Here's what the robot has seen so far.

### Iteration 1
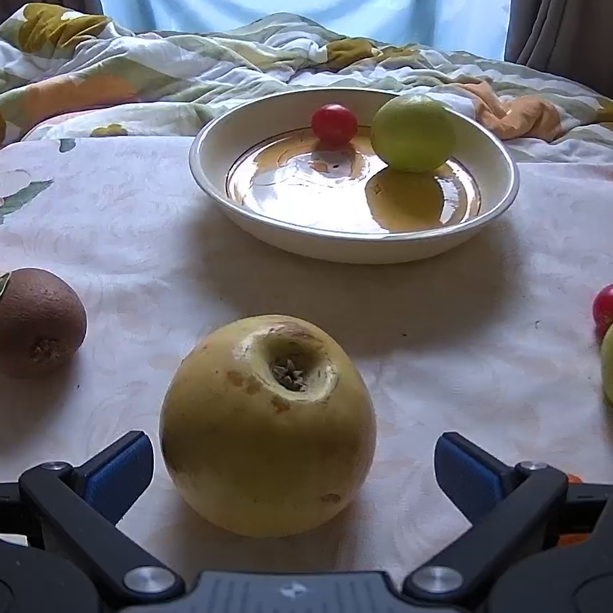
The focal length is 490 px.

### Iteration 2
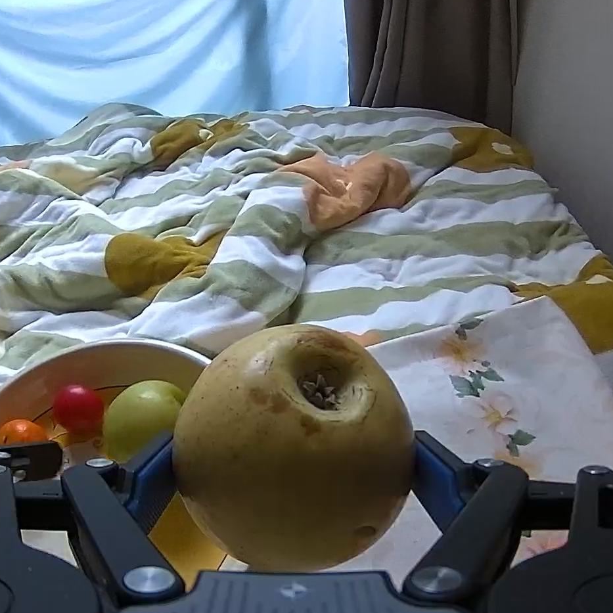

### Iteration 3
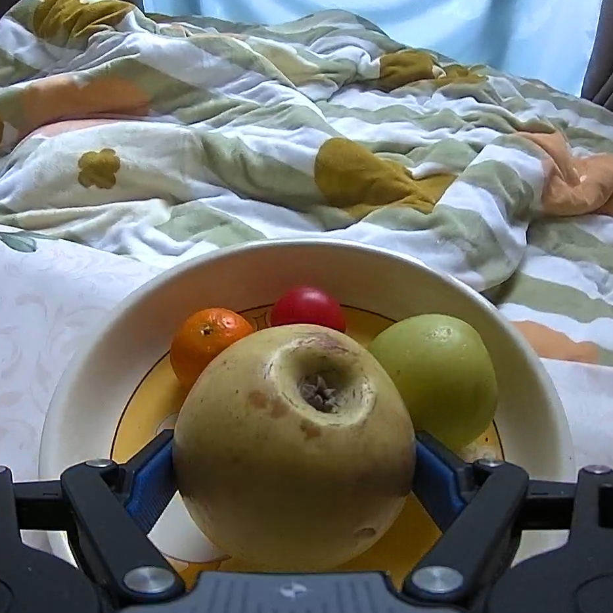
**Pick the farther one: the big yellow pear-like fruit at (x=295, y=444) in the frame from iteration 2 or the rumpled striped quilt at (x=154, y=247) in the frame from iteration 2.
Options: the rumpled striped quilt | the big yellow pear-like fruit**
the rumpled striped quilt


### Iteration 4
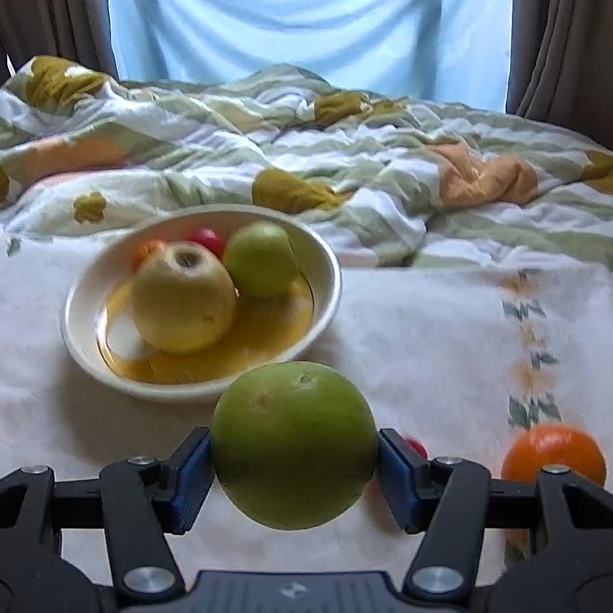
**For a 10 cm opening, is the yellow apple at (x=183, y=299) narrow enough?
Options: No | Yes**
Yes

